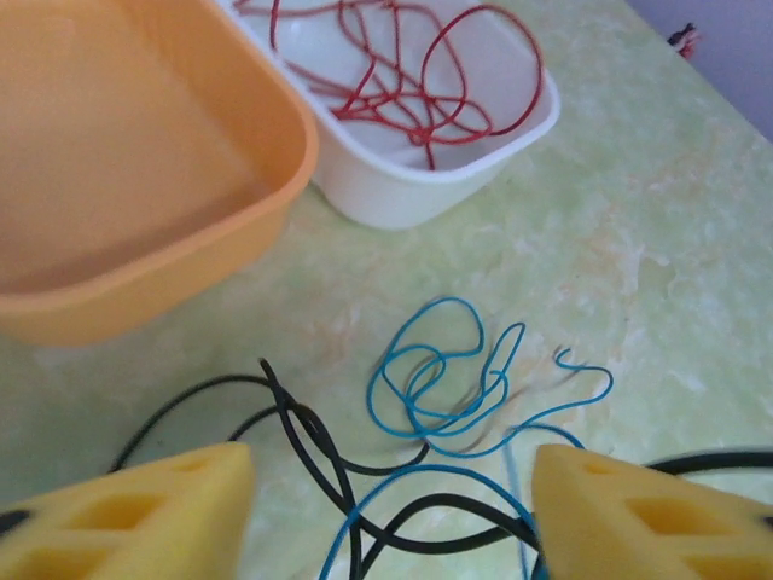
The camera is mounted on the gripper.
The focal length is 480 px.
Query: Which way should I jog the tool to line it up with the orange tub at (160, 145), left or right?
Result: Horizontally, the orange tub at (160, 145) is offset from the gripper to the left.
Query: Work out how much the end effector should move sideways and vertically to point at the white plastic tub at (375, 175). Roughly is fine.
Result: The end effector points straight at the white plastic tub at (375, 175) after shifting 1 centimetre left and 1 centimetre up.
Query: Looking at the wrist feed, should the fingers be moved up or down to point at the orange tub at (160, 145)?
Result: Pointing the TCP at the orange tub at (160, 145) means moving it in the image up.
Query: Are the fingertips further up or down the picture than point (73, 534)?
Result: The fingertips are further up in the picture.
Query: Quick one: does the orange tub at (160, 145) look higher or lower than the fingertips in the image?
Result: In the image, the orange tub at (160, 145) appears higher than the fingertips.
